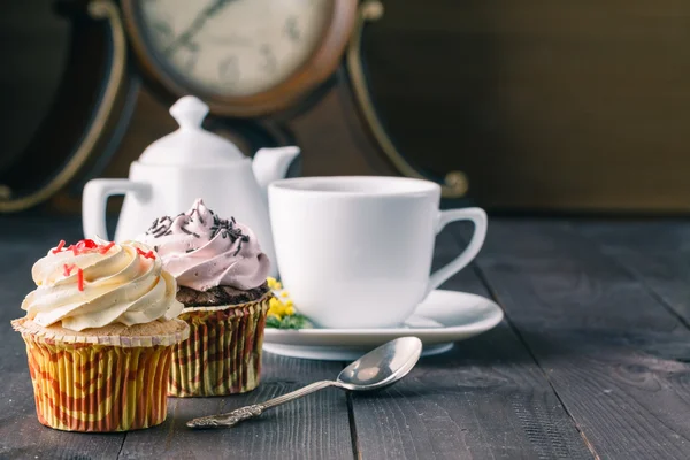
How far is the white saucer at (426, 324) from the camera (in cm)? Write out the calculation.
Opposite edges: (267, 351), (494, 301)
True size ~ 10.8 cm
Apparent size = sqrt((494 - 267)**2 + (351 - 301)**2) = 232 px
Focal length ~ 1840 px
Depth = focal length * true size / apparent size = 1840 * 10.8 / 232 = 85.7 cm
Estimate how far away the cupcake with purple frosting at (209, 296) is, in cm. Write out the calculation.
Opposite edges: (198, 198), (238, 393)
True size ~ 8.7 cm
Apparent size = sqrt((238 - 198)**2 + (393 - 198)**2) = 199 px
Depth = focal length * true size / apparent size = 1840 * 8.7 / 199 = 80.4 cm
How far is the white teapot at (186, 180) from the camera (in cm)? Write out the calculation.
Opposite edges: (82, 192), (271, 231)
True size ~ 9.6 cm
Apparent size = sqrt((271 - 82)**2 + (231 - 192)**2) = 193 px
Depth = focal length * true size / apparent size = 1840 * 9.6 / 193 = 91.5 cm
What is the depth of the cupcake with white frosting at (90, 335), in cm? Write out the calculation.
Opposite edges: (100, 241), (100, 432)
True size ~ 7.7 cm
Apparent size = 432 - 241 = 191 px
Depth = focal length * true size / apparent size = 1840 * 7.7 / 191 = 74.2 cm
